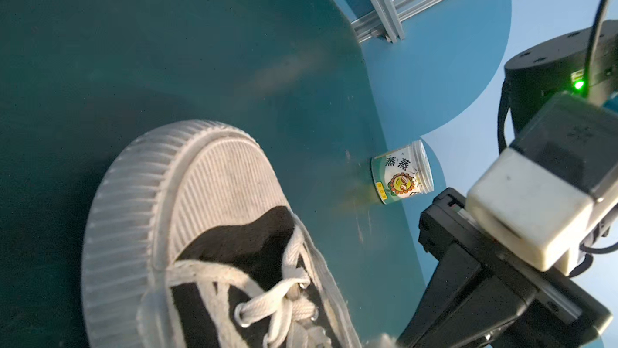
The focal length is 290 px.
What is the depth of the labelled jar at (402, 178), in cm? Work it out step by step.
Physical span ≈ 7.4 cm
Opposite edges: (395, 150), (408, 197)
Apparent span = √((408 − 395)² + (197 − 150)²) = 49 px
Depth = focal length × physical span / apparent span = 290 × 7.4 / 49 = 43.8 cm
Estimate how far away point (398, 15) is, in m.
0.609
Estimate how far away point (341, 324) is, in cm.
15.3
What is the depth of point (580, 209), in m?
0.090
